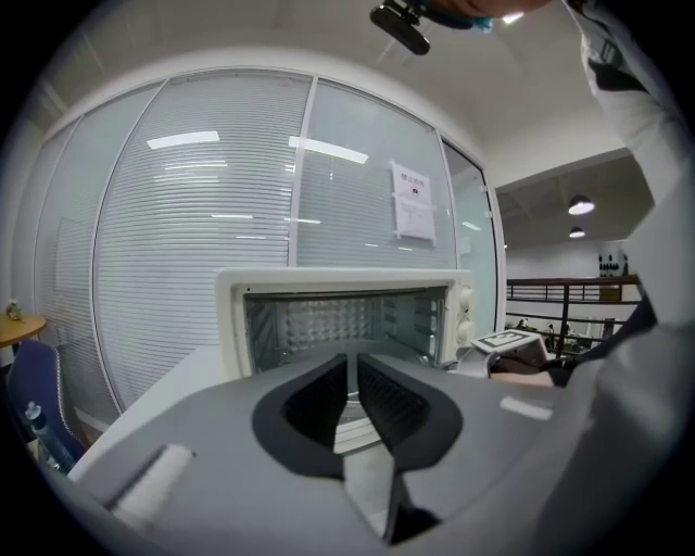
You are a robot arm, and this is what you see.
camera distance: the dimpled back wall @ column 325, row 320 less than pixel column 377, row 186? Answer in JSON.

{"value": true}

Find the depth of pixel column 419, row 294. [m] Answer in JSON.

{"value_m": 0.333}

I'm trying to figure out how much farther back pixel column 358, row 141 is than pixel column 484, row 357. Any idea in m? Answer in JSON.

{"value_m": 0.652}

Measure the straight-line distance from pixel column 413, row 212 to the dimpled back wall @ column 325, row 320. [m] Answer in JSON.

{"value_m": 0.808}

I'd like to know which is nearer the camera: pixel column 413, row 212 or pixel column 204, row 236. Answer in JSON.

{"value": "pixel column 204, row 236"}

